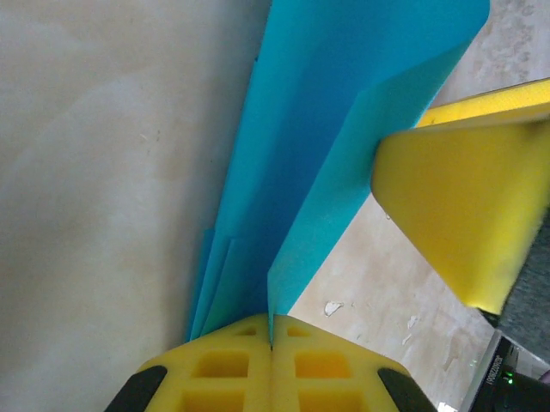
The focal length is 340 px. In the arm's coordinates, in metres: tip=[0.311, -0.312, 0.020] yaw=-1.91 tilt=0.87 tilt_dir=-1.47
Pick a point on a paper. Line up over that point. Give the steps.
Paper: pixel (326, 129)
Going straight down, the gripper lands at: (259, 326)
Gap right in the picture ≈ 0.007 m
Gap up in the picture ≈ 0.055 m
Picture right, in the arm's axes = (cos(yaw), sin(yaw)) = (cos(-1.91), sin(-1.91)) = (-0.333, -0.943)
Picture up, in the arm's axes = (-sin(yaw), cos(yaw)) = (0.943, -0.333)
Move = gap right · picture right + gap up · picture up = 0.007 · (-0.333, -0.943) + 0.055 · (0.943, -0.333) = (0.050, -0.025) m
New position = tip + move = (0.311, -0.312) + (0.050, -0.025) = (0.361, -0.337) m
Distance to move = √(0.050² + (-0.025)²) = 0.056 m
Lined up to begin with (within 0.02 m)? 0.056 ≥ 0.02, so no
